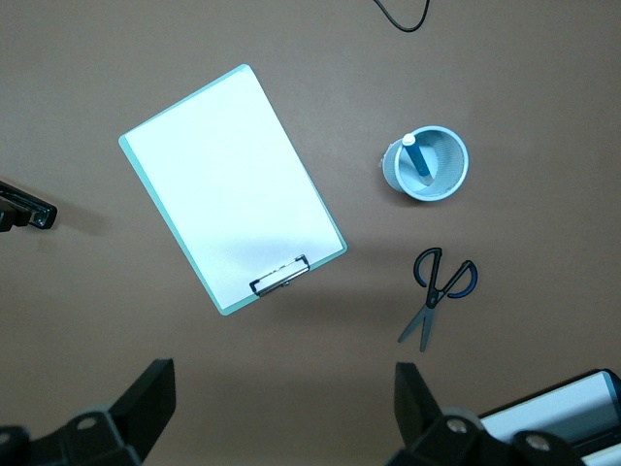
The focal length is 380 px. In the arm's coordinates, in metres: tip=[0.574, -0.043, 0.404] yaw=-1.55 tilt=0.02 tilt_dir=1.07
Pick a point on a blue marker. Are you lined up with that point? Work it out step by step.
Blue marker: pixel (417, 161)
Where the gripper would land: (308, 246)
Gap right in the image: about 0.143 m
Gap up in the image: about 0.119 m
Image right, in the arm's axes = (cos(yaw), sin(yaw)) = (cos(-1.55), sin(-1.55)) = (0.021, -1.000)
Image up, in the arm's axes = (-sin(yaw), cos(yaw)) = (1.000, 0.021)
Move = gap right * image right + gap up * image up = 0.143 * (0.021, -1.000) + 0.119 * (1.000, 0.021) = (0.122, -0.141) m
Target = tip + move = (0.574, -0.043) + (0.122, -0.141) = (0.696, -0.184) m
Length of the move = sqrt(0.122^2 + (-0.141)^2) = 0.186 m
Lined up (within 0.02 m)? 0.186 >= 0.02, so no
